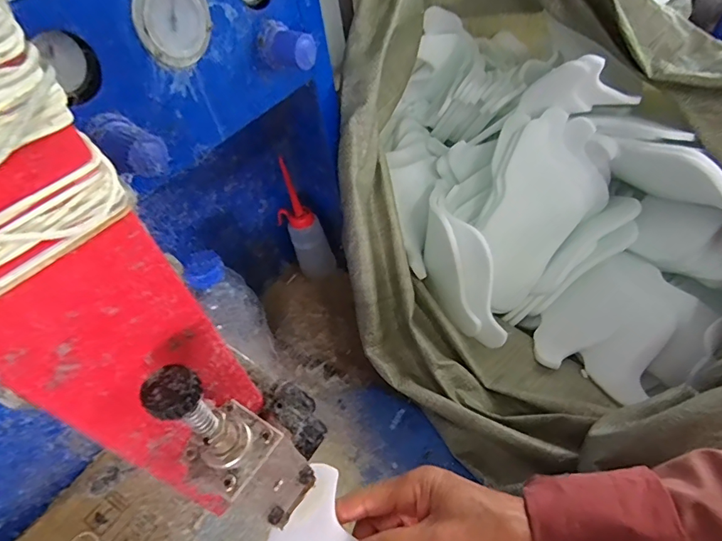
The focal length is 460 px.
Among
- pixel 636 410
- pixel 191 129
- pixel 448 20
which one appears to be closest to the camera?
pixel 191 129

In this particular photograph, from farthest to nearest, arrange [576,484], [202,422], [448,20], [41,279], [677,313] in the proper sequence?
[448,20] > [677,313] > [576,484] > [202,422] > [41,279]

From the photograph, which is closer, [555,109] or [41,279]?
[41,279]

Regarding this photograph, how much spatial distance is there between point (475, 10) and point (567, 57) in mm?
156

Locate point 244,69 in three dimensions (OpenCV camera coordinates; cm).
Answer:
(-9.4, -16.5, 40.6)

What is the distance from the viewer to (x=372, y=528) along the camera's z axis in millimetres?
303

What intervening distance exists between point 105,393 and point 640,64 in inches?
25.72

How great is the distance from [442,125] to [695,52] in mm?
328

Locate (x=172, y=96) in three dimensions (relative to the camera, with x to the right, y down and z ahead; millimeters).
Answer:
(-136, -126, 363)

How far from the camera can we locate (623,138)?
0.541m

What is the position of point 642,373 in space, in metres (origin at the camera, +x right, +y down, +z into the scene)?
(0.340, 0.125, 0.519)

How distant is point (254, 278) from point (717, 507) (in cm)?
55.8

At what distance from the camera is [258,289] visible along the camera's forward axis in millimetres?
667

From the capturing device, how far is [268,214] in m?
0.649

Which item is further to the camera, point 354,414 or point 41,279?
point 354,414

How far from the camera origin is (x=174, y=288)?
0.574ft

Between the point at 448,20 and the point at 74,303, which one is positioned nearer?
the point at 74,303

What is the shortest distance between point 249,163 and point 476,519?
0.477 meters

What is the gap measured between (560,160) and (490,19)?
0.272 meters

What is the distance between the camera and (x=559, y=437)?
0.455m

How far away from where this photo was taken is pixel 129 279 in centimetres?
15.8

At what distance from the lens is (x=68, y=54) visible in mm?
312

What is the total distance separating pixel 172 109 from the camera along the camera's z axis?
366 mm
